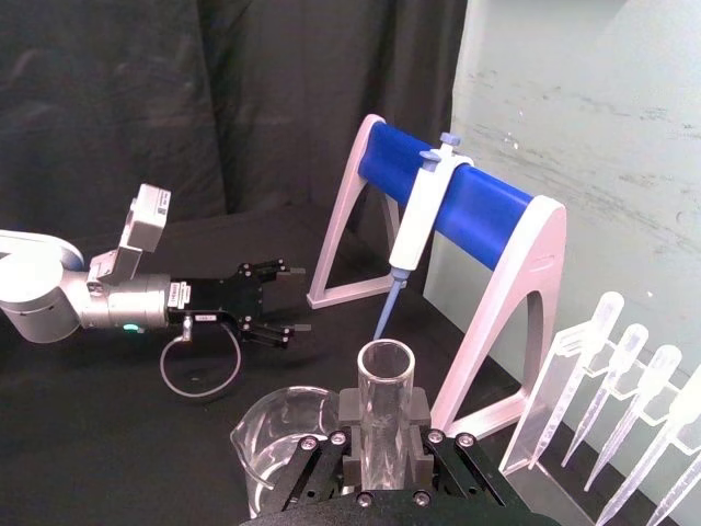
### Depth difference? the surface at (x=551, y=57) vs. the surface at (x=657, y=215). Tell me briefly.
Roughly 9.3 centimeters.

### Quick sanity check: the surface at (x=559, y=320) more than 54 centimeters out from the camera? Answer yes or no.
Yes

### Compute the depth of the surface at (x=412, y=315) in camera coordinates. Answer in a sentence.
It's about 64.3 centimeters away.

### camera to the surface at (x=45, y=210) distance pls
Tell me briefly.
About 73.7 centimeters from the camera.

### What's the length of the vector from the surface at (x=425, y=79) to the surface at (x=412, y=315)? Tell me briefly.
About 49.7 centimeters.

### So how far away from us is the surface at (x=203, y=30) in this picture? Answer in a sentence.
It's 69.5 centimeters away.

